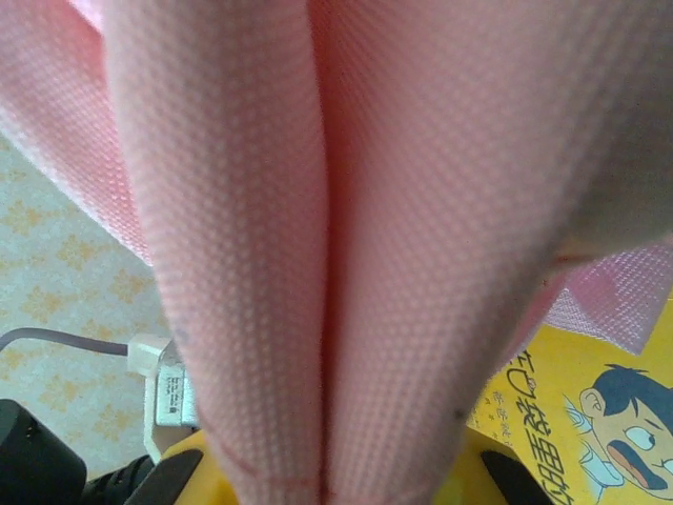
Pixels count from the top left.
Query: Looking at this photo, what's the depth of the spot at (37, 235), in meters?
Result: 0.659 m.
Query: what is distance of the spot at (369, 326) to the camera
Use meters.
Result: 0.053 m.
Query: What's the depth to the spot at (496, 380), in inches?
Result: 8.0 in.
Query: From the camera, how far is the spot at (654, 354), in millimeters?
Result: 132 mm.
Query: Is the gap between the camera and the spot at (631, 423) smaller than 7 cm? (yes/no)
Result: No.
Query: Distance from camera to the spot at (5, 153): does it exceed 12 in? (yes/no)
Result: Yes.
